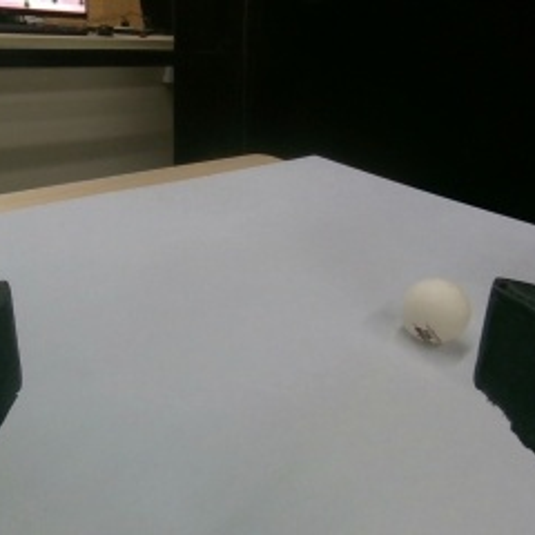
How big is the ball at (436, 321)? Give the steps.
Physical span ~ 4.0 cm
Edge pixels: (436, 279), (436, 346)
Span in pixels = 346 - 279 = 67 px
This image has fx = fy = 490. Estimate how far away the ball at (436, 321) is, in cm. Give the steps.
Distance = focal length * physical span / span in pixels = 490 * 4.0 / 67 = 29.3 cm
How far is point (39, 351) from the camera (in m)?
0.271
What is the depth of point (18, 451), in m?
0.212
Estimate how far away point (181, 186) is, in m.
0.530
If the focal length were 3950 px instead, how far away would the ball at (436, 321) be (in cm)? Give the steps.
Distance = focal length * physical span / span in pixels = 3950 * 4.0 / 67 = 235.8 cm
